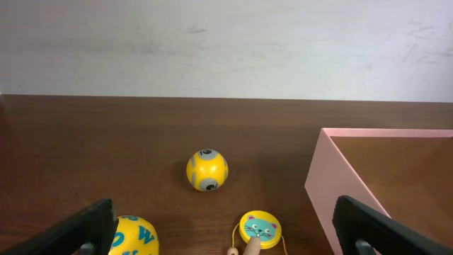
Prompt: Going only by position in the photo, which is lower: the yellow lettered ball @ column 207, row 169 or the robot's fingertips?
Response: In the photo, the robot's fingertips appear lower than the yellow lettered ball @ column 207, row 169.

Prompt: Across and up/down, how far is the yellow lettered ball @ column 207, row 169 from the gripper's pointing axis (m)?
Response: The alignment correction needed for the yellow lettered ball @ column 207, row 169 in the gripper frame is 0.026 metres left and 0.111 metres down.

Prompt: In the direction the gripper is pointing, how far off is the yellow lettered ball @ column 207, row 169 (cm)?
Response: 17.9 centimetres from the fingertips.

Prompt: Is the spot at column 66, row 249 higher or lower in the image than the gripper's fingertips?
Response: In the image, the spot at column 66, row 249 appears lower than the gripper's fingertips.

